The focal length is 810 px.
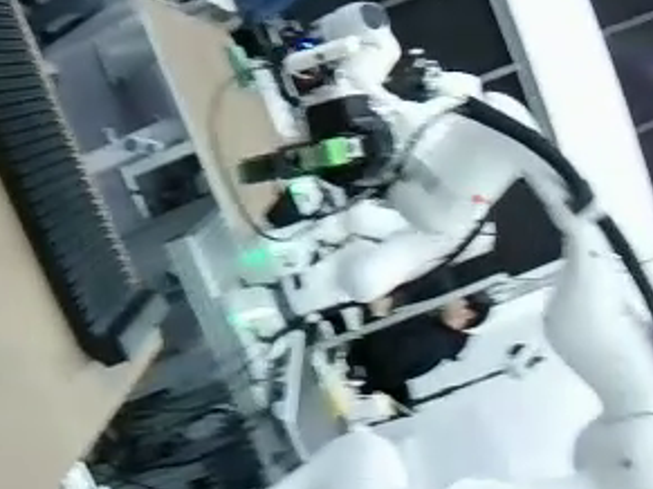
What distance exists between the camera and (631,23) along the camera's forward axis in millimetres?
5026

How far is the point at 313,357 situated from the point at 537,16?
11.739ft

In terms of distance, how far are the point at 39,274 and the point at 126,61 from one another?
3.26m

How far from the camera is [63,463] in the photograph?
0.70 meters

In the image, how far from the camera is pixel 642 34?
198.43 inches

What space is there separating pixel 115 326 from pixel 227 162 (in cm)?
113.6

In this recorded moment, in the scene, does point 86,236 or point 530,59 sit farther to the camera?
point 530,59

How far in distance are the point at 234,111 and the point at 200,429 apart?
3.000 feet

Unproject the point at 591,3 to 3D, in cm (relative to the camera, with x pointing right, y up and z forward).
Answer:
(176.2, 160.3, 503.5)

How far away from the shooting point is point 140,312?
0.91 meters

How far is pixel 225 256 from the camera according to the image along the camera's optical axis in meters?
2.06

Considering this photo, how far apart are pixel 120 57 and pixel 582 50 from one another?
3.03 metres

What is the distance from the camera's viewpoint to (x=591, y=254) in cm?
75.7

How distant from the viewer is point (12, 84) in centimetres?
84.0

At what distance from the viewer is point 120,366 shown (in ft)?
2.97

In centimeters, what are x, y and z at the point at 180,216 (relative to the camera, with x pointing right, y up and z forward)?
(-37.3, 7.4, 205.9)

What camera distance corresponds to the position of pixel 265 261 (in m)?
2.25

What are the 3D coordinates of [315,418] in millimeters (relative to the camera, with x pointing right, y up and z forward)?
(-28, -478, 2197)

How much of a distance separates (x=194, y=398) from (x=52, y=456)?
5.065ft
